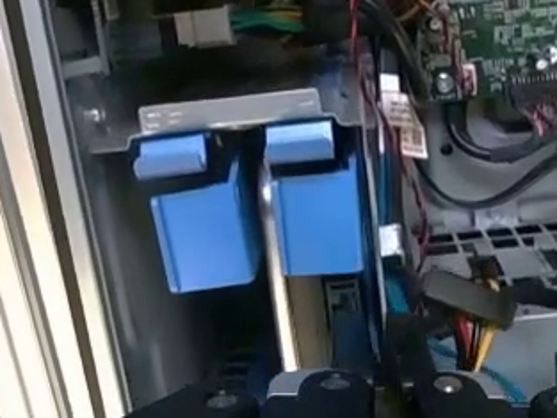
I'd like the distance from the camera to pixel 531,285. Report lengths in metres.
The camera is 0.263 m from pixel 531,285.
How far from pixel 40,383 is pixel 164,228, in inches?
Close to 9.9 in.
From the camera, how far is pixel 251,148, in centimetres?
It's about 18.7 cm away.
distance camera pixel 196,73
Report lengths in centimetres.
22.7 cm, roughly.
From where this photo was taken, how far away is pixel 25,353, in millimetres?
Around 391 mm.
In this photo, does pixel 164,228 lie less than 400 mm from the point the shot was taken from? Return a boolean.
True
